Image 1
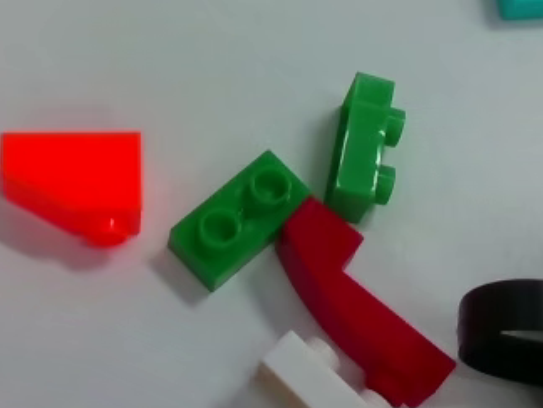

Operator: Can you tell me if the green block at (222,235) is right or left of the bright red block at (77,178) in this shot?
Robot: Right
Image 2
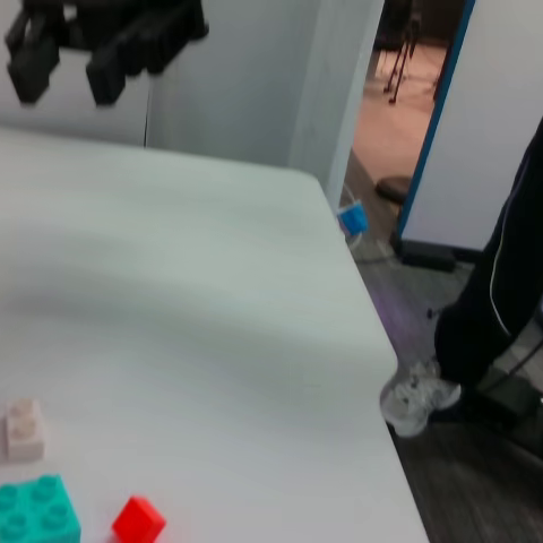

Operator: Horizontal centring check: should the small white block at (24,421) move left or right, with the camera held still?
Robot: Right
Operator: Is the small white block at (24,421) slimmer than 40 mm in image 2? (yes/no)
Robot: Yes
